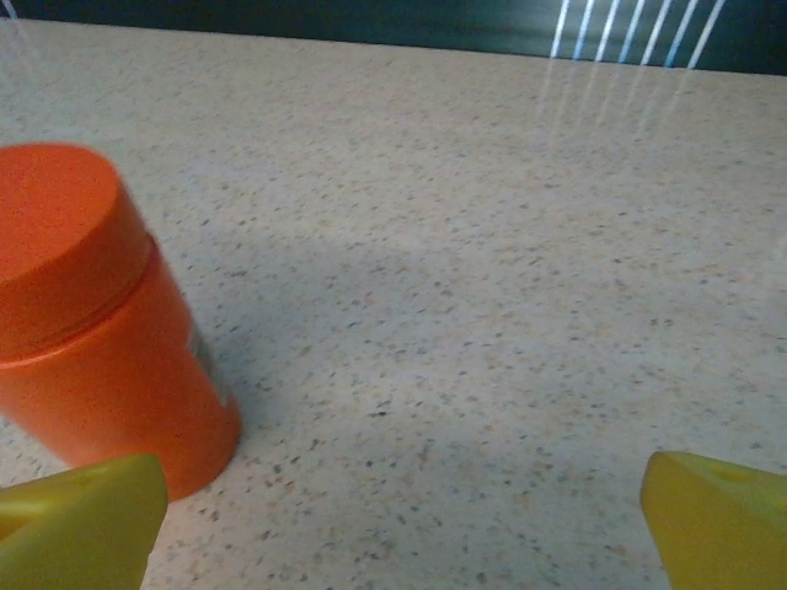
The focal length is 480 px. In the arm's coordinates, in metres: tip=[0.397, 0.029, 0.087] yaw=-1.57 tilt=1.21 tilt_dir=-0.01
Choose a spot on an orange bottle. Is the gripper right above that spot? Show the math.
Orange bottle: pixel (105, 320)
Going straight down, the gripper lands at: (396, 578)
Offset right in the image ≈ -0.064 m
Offset up in the image ≈ 0.028 m
Image right, in the arm's axes = (cos(yaw), sin(yaw)) = (cos(-1.57), sin(-1.57)) = (0.001, -1.000)
Image up, in the arm's axes = (-sin(yaw), cos(yaw)) = (1.000, 0.001)
Move = offset right * image right + offset up * image up = -0.064 * (0.001, -1.000) + 0.028 * (1.000, 0.001) = (0.028, 0.064) m
Target = tip + move = (0.397, 0.029) + (0.028, 0.064) = (0.425, 0.093) m
Length of the move = sqrt(0.028^2 + 0.064^2) = 0.070 m
Lined up (within 0.02 m)? 0.070 >= 0.02, so no
